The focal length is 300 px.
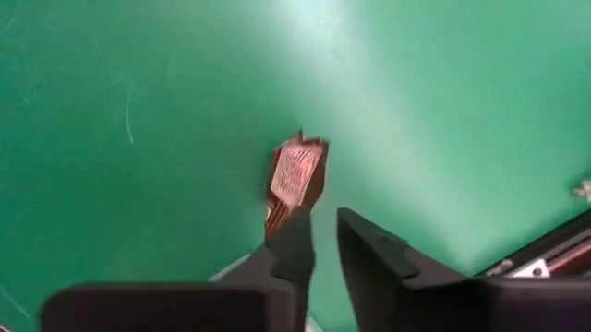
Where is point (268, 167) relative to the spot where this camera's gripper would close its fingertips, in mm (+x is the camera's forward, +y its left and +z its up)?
(149, 39, 19)

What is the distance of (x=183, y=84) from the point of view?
0.741 feet

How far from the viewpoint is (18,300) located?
27.3 cm

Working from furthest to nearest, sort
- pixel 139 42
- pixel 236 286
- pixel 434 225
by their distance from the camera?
pixel 434 225, pixel 139 42, pixel 236 286

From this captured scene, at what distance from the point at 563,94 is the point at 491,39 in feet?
0.305

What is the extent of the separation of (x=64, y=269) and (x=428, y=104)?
1.181 feet

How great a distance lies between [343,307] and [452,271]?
0.948 ft

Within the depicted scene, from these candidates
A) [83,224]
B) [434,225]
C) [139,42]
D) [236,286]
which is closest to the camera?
[236,286]

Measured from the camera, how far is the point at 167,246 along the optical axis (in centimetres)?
27.3

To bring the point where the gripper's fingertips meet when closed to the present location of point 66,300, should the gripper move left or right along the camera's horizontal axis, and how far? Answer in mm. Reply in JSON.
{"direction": "left", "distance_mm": 38}

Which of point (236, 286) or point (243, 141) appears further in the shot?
point (243, 141)

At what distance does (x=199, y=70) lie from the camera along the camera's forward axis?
22.4 centimetres

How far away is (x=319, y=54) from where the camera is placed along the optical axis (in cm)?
23.1

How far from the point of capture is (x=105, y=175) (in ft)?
0.799

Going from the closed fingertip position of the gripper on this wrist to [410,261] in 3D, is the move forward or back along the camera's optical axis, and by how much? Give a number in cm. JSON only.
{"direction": "back", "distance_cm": 4.5}

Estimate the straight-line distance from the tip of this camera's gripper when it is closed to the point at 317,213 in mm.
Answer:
171

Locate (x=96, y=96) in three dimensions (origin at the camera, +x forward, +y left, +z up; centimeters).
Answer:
(22.1, 15.4, 5.4)

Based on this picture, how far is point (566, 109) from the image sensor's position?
0.270m

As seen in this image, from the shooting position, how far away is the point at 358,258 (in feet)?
0.258

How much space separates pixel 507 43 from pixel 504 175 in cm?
12.2

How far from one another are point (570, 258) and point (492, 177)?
137 millimetres

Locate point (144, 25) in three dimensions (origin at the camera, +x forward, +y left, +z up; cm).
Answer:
(20.9, 11.1, 10.2)

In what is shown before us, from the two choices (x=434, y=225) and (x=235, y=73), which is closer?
(x=235, y=73)

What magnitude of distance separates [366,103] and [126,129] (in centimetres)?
19.5

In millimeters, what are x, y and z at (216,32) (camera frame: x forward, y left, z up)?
(216, 62, 99)

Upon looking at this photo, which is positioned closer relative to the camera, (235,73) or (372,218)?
(235,73)

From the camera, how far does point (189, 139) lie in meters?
0.241
